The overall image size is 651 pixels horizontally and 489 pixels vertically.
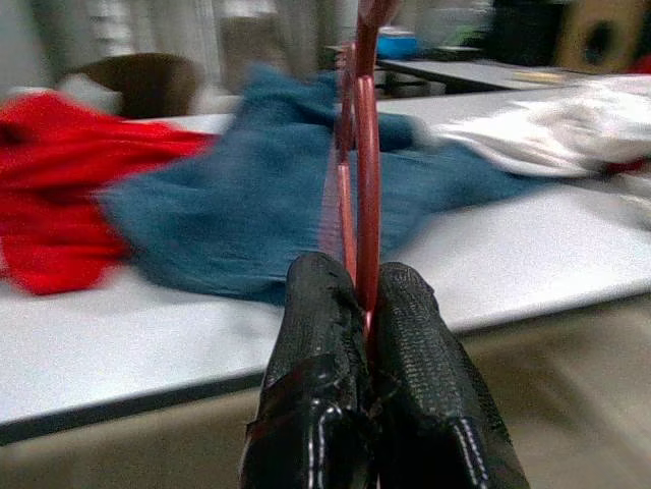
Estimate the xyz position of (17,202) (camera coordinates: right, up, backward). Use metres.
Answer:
(-0.221, 0.029, -0.299)

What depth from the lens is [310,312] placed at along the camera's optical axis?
0.220 feet

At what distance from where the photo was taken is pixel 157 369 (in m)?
0.21

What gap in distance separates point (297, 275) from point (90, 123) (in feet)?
1.22

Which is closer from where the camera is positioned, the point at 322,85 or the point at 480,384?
the point at 480,384

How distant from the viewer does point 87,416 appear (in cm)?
19.6

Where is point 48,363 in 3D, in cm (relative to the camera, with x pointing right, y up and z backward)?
(-14.6, -6.3, -21.9)

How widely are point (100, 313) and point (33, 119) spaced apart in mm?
182

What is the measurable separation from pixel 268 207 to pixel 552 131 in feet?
1.17

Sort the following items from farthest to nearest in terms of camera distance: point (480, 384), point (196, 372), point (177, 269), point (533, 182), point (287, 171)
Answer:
point (533, 182), point (287, 171), point (177, 269), point (196, 372), point (480, 384)

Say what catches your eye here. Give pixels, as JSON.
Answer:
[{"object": "thin red hanger", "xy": [363, 153]}]

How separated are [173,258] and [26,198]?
135 millimetres

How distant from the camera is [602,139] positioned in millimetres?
429

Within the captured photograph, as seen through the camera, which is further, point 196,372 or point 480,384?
point 196,372

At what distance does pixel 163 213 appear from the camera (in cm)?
27.0

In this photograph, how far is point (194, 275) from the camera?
0.26 metres

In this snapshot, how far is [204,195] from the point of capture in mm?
288

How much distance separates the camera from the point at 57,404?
0.20 meters
